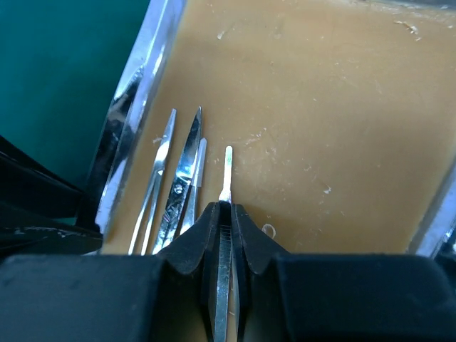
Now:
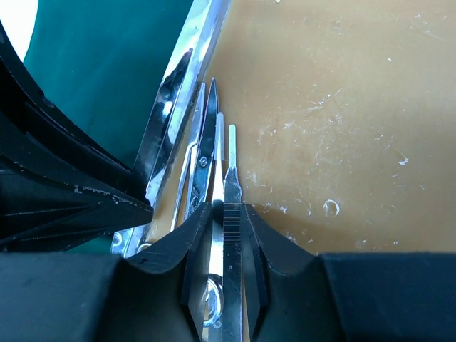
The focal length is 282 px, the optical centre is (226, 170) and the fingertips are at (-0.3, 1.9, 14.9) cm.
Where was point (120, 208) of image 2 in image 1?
[67, 240]
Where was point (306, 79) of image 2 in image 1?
[245, 113]
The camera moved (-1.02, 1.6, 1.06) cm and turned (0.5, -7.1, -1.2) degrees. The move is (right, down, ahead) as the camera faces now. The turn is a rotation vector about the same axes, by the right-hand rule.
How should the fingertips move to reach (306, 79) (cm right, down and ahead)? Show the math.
In image 1: (245, 113)
Lens distortion: small
Without the rotation = (245, 113) rotated by (-0.5, 7.1, 1.2) degrees = (282, 115)
Shift in y = 115 - 79 = 36 px
Pixels from centre = 115 - 170 = -55 px
Depth = (focal length * move down - pixels from centre * move ahead) / shift = (282 * 1.6 - (-55) * 1.06) / 36 = (451.2 - (-58.3)) / 36 = 509.5 / 36 = 14.2 cm
Right of the camera = (x - centre x) * depth / focal length = (306 - 226) * 14.2 / 282 = 4.0 cm
Down from the camera = (y - centre y) * depth / focal length = (79 - 170) * 14.2 / 282 = -4.6 cm
From the fingertips = (right, down, depth) - fingertips = (4.0, -4.6, 14.2) - (-0.3, 1.9, 14.9) = (4.3, -6.5, -0.7) cm
Between the fingers? no
